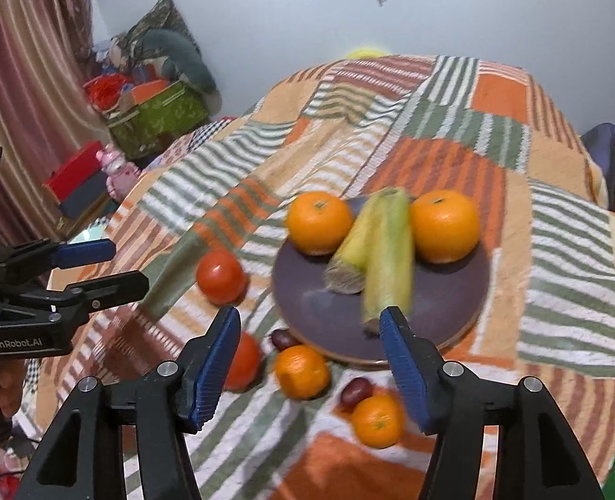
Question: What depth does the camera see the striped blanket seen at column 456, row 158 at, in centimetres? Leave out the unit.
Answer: 33.7

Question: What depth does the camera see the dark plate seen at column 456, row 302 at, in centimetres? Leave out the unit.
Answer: 20.3

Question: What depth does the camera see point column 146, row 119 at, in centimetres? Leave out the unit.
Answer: 117.9

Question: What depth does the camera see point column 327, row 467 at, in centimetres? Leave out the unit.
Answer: 14.2

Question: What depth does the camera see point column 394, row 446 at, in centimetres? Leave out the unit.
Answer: 14.5

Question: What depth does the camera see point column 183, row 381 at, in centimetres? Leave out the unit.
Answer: 6.9

